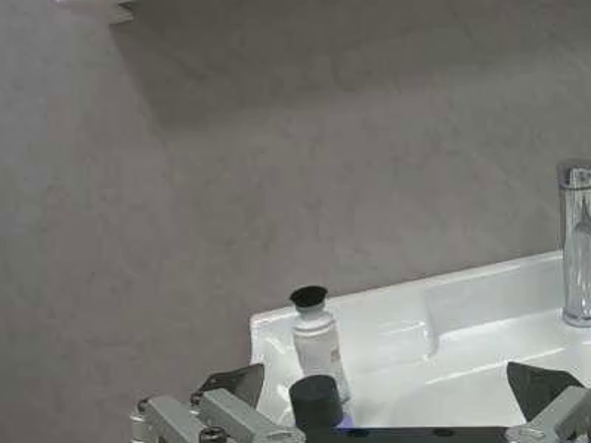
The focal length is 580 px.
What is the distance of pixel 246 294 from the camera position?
0.723m

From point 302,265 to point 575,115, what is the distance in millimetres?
374

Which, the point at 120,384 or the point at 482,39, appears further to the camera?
the point at 120,384

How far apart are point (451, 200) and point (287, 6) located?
291 millimetres

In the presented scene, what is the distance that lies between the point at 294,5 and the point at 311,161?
17.3 centimetres

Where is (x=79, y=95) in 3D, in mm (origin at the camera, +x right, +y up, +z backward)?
(-240, 141, -681)

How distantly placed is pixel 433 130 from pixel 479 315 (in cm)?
23.0

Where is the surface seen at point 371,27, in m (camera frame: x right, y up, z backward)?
(0.086, 0.217, -0.652)

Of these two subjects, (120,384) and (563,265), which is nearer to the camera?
(563,265)

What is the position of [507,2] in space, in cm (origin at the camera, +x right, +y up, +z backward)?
(24.0, 24.8, -64.1)

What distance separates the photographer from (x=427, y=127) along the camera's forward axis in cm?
67.2

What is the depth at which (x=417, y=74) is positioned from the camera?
0.660 metres

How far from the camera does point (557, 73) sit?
2.147 feet

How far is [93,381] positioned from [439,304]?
17.55 inches

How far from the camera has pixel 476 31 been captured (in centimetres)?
64.8

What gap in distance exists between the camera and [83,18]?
66.3 cm

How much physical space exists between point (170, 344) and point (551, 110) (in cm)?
54.7

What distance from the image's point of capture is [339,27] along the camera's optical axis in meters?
0.653

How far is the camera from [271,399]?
61.3cm

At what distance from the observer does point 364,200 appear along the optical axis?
2.272 feet
